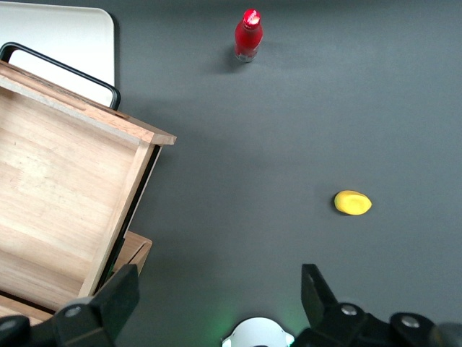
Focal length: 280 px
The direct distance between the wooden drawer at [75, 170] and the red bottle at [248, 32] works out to 0.369 m.
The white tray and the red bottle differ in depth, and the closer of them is the red bottle.
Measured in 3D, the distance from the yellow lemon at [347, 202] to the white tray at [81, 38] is 0.700 m.
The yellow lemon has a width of 0.053 m.
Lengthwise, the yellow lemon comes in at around 0.080 m.
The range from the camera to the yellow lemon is 0.623 m.
